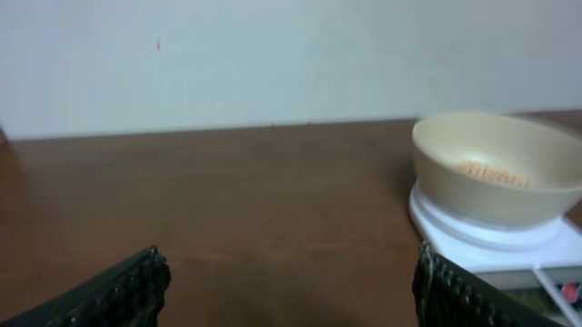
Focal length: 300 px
Q1. Quick one: point x=205, y=311 nearer the lens than point x=468, y=172?
1: No 2: Yes
A1. 2

Q2. Could you work out the distance between point x=505, y=44 and point x=468, y=172?
1: 10 cm 2: 36 cm 3: 69 cm 4: 19 cm
A2. 2

Q3. I want to know how far point x=245, y=62 is from the camera.
1: 55 cm 2: 32 cm 3: 18 cm 4: 11 cm
A3. 1

Q4. what depth is point x=505, y=44 at
1: 56 cm 2: 39 cm
A4. 1

Q5. Distance between point x=203, y=145 and point x=69, y=96 please
1: 28 cm 2: 50 cm
A5. 1

Q6. Is point x=69, y=96 at less than 20 cm from the camera?
1: Yes 2: No
A6. 2

Q7. distance from camera to point x=176, y=109?
1: 27 cm 2: 58 cm
A7. 2

Q8. How far do you reckon point x=176, y=109 is from point x=245, y=62?
1: 24 cm 2: 33 cm 3: 17 cm
A8. 3

